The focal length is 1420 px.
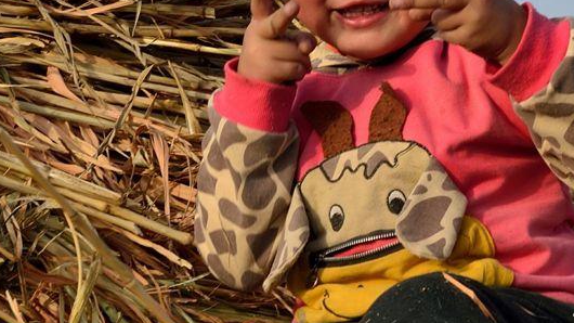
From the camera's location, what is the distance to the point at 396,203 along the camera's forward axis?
2.56 m

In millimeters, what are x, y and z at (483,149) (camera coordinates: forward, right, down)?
(2582, 359, -23)

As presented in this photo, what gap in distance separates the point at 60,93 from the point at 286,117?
0.82m

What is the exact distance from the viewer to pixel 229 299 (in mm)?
3012

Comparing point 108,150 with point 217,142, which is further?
point 108,150

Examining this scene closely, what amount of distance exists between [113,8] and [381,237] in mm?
1060

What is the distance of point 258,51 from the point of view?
258cm

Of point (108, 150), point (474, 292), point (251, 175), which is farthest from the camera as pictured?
point (108, 150)

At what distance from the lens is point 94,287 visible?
2.87 metres

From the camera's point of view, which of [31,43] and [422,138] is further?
[31,43]

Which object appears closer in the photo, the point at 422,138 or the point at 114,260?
the point at 114,260

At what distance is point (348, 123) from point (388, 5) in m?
0.24

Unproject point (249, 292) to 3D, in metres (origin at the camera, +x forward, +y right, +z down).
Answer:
(3.02, -0.08, 0.27)

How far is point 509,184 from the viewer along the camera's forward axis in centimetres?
259

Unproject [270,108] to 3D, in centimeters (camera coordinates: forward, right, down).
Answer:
(262, -3, -10)

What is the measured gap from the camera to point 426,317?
2219 millimetres

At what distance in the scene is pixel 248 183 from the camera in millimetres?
2674

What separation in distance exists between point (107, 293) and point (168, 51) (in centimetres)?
75

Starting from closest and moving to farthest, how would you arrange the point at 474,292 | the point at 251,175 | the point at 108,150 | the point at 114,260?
1. the point at 114,260
2. the point at 474,292
3. the point at 251,175
4. the point at 108,150

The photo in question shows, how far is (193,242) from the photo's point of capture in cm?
296

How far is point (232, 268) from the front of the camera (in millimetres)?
2752

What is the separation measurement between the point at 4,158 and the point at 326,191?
2.37 feet

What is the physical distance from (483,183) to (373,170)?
204mm
